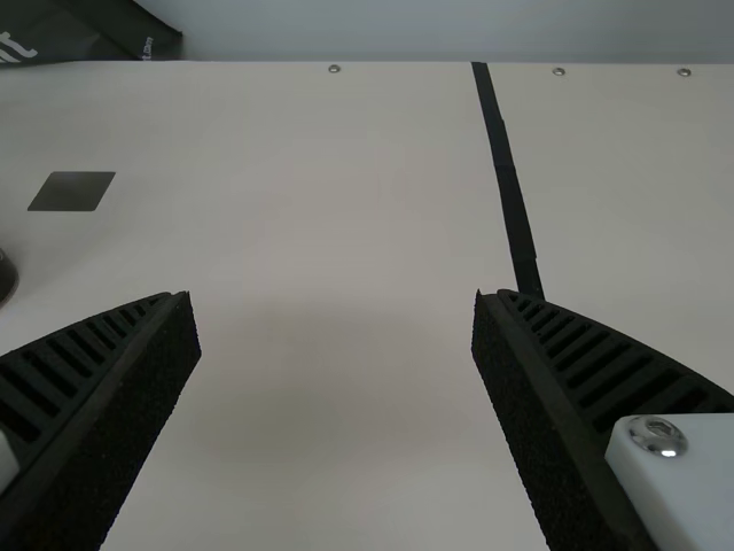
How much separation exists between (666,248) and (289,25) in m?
0.451

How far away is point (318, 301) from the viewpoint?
1.032ft

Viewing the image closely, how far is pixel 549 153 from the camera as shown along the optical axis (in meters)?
0.422

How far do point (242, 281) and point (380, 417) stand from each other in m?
0.136

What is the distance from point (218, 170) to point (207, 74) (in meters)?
0.159

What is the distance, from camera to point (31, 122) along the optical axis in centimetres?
42.2

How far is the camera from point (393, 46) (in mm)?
536

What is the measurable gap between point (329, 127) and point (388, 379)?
25.9cm

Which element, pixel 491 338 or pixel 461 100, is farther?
pixel 461 100

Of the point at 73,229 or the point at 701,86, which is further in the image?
the point at 701,86

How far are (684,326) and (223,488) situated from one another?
0.321m

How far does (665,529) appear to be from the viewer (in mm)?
62

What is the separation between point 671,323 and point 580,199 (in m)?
0.125

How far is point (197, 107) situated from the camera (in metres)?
0.442

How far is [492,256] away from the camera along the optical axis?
34.5 centimetres

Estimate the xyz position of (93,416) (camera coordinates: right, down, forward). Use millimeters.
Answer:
(-48, 25, 79)

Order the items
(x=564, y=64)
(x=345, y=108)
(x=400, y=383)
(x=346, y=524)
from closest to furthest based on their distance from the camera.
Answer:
(x=346, y=524), (x=400, y=383), (x=345, y=108), (x=564, y=64)

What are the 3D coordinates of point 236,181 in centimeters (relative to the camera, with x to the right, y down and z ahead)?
(-11.1, -7.9, 38.2)

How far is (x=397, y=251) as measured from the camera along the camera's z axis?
0.344 metres

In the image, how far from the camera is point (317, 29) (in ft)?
1.697

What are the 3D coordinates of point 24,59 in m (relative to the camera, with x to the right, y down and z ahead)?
(-0.355, -0.223, 0.461)

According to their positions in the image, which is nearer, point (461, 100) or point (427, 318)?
point (427, 318)

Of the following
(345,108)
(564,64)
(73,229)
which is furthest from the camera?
(564,64)
